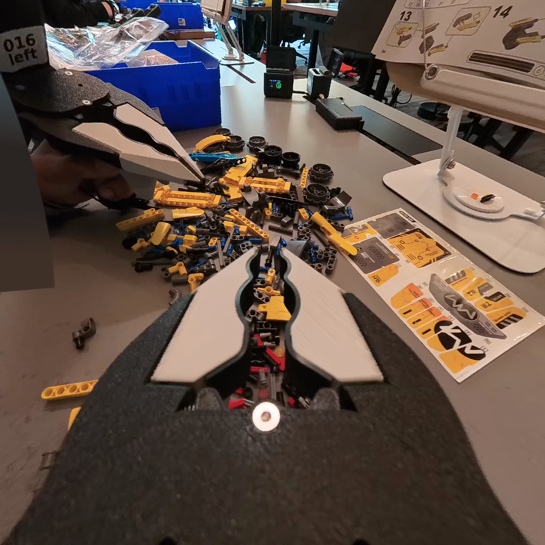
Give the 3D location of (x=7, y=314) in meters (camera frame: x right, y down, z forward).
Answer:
(-0.242, 0.038, 0.208)

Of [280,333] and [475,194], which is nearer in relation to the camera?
[280,333]

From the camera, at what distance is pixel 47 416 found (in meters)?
0.161

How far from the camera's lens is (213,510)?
1.56 inches

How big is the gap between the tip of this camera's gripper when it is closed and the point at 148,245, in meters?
0.173

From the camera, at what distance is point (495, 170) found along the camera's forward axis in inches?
15.59

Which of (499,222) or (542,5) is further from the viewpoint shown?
(499,222)

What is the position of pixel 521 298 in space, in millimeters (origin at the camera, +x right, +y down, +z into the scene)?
(254, 26, 233)

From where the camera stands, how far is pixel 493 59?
0.647 ft

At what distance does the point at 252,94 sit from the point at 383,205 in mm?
530

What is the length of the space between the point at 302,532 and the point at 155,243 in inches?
10.58

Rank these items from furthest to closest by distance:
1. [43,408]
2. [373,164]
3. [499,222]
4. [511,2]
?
1. [373,164]
2. [499,222]
3. [511,2]
4. [43,408]

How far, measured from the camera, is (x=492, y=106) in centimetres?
20.8

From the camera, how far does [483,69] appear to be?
20.3 centimetres

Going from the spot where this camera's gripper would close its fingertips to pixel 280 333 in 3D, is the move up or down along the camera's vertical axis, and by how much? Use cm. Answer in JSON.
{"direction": "down", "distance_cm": 6.9}

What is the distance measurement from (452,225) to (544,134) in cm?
351.5

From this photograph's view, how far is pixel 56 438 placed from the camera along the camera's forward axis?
0.154 meters

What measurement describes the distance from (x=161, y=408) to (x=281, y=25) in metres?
4.652

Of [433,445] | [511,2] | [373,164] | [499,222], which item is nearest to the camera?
[433,445]

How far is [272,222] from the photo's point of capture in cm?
29.8

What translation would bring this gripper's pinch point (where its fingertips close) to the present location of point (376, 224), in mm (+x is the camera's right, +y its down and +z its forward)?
(136, -49, 147)

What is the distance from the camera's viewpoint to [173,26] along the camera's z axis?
1447 millimetres

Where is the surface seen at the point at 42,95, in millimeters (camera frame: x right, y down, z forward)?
(-184, -141, 183)

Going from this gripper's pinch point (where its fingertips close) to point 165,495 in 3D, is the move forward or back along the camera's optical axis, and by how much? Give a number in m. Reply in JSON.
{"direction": "back", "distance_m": 0.112}

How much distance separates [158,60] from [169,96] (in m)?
0.151

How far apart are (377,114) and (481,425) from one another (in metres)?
0.633

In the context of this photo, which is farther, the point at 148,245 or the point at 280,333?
the point at 148,245
